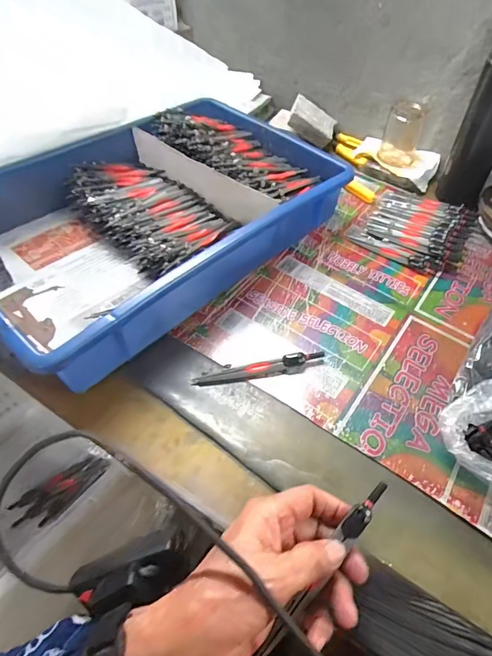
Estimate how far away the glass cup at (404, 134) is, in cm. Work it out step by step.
Opposite edges: (409, 101), (393, 167)
True size: about 10.8 cm
Size in the image = sqrt((409 - 393)^2 + (167 - 101)^2) = 68 px
Focal length: about 390 px
Depth = focal length * true size / size in the image = 390 * 10.8 / 68 = 61.9 cm
